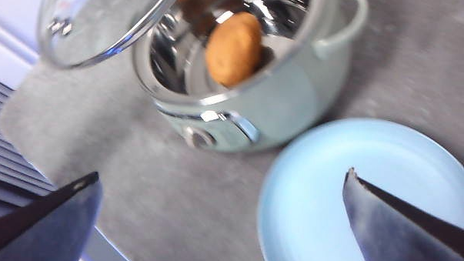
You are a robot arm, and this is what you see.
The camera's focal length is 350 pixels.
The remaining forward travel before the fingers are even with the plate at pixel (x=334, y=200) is 18.8 cm.
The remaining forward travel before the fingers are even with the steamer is 20.3 cm.
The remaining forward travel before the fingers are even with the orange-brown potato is 28.0 cm.
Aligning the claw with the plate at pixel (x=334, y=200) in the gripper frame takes 11.5 cm right and 14.1 cm down.
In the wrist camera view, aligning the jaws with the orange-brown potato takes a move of 1.2 cm right and 0.0 cm up.
